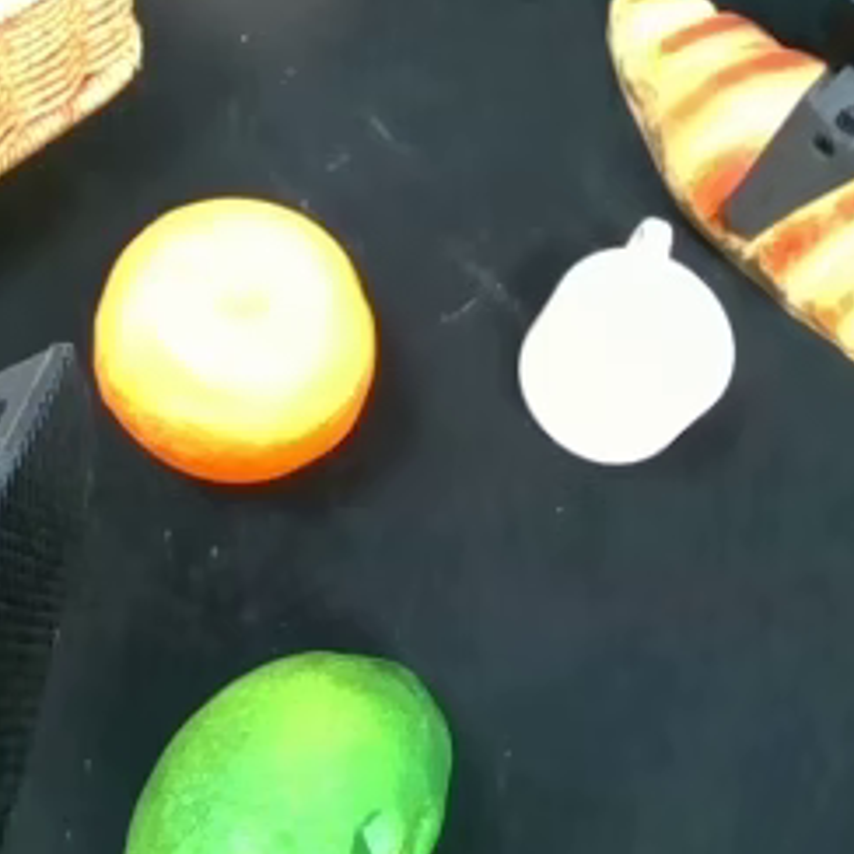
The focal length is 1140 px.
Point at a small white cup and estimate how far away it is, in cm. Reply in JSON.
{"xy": [628, 344], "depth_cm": 31.7}
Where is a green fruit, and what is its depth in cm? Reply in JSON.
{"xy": [292, 796], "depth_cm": 23.1}
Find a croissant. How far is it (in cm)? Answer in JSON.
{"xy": [712, 78], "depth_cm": 36.8}
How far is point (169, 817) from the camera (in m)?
0.231
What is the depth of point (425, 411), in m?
0.336
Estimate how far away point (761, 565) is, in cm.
34.0
